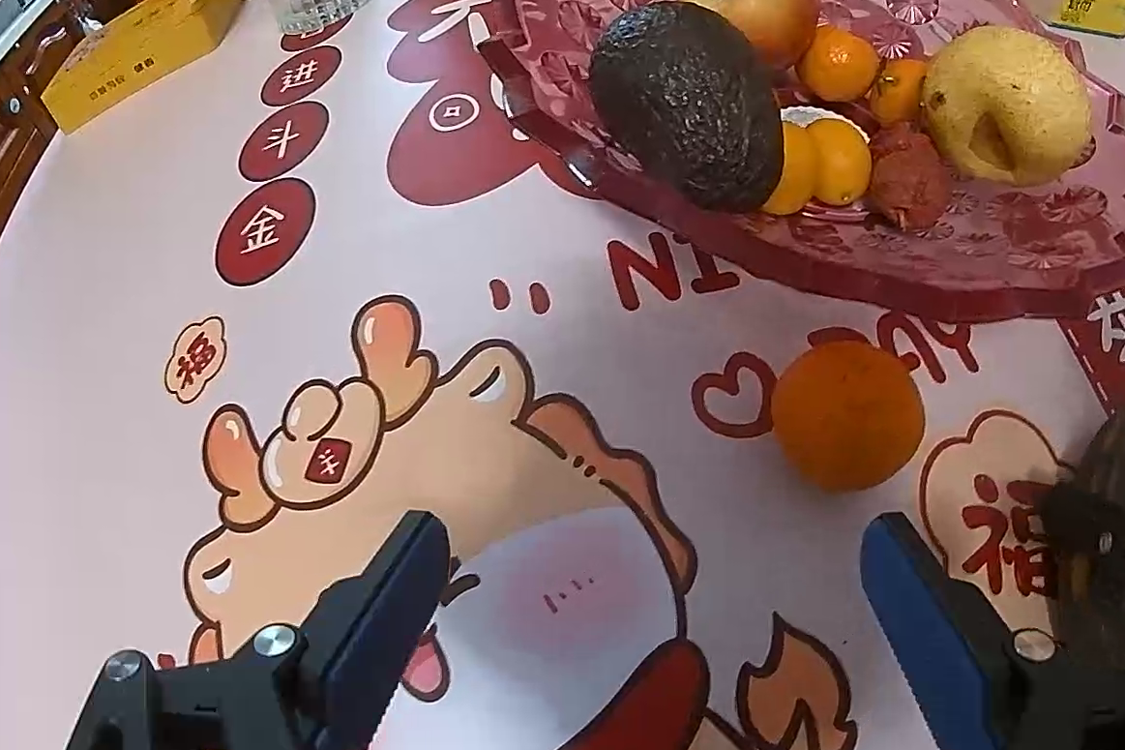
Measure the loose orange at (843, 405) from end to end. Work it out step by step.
True size ≈ 4.3 cm
Edge pixels: (813, 345), (882, 483)
Size in the image = √((882 − 813)² + (483 − 345)²) = 154 px
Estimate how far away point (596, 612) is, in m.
0.16
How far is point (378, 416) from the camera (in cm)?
18.5
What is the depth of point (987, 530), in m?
0.17
